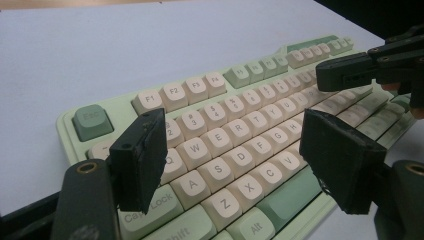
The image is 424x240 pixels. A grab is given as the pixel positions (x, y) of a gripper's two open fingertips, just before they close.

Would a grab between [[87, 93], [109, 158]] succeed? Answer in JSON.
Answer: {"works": false, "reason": "blocked"}

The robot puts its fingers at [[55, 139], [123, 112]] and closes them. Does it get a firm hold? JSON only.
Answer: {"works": true}

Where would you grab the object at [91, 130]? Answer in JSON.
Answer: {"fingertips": [[55, 133], [125, 115]]}

